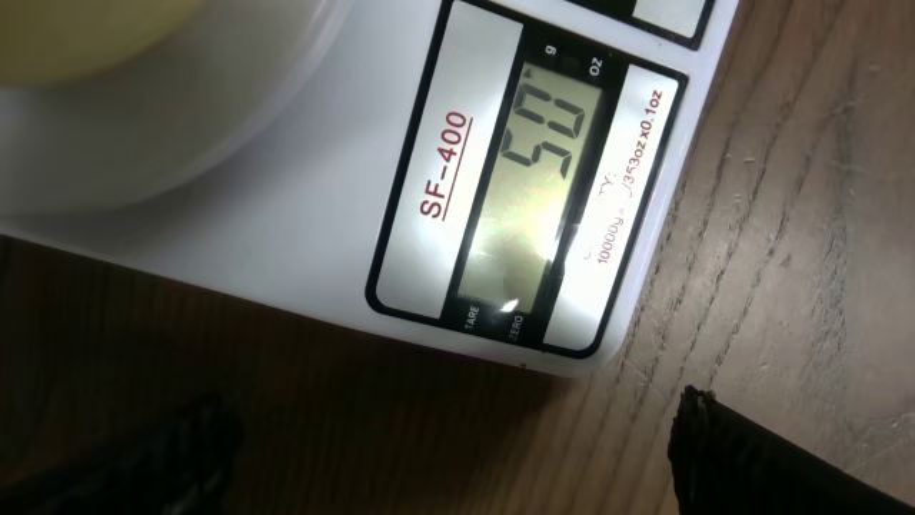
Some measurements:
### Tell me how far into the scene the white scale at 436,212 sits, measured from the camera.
9.9 cm

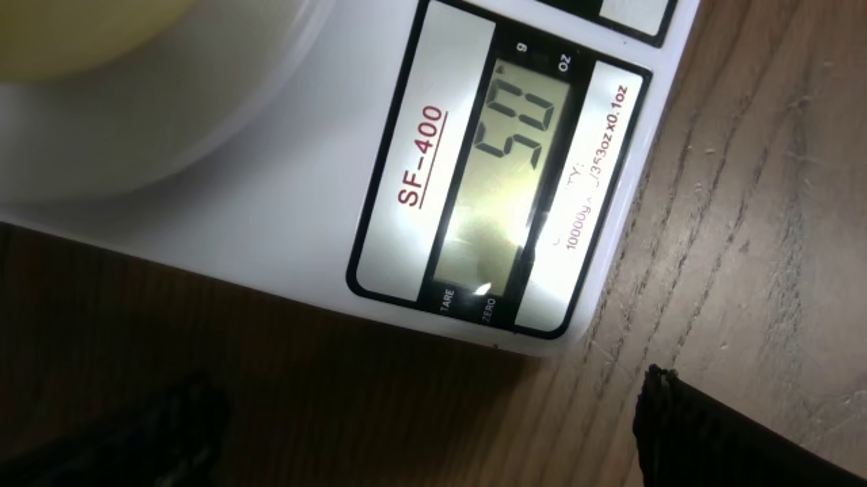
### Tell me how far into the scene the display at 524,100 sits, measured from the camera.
10.0 cm

